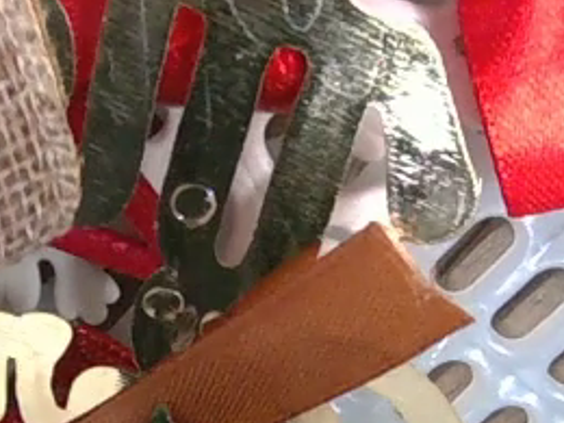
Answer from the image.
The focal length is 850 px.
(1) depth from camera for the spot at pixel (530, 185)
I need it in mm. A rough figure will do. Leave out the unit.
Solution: 89
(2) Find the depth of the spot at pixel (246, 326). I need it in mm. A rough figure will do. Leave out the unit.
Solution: 86
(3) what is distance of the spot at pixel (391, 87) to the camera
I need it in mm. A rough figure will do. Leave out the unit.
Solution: 80
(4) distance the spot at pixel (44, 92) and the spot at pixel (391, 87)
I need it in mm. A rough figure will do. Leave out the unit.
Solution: 32
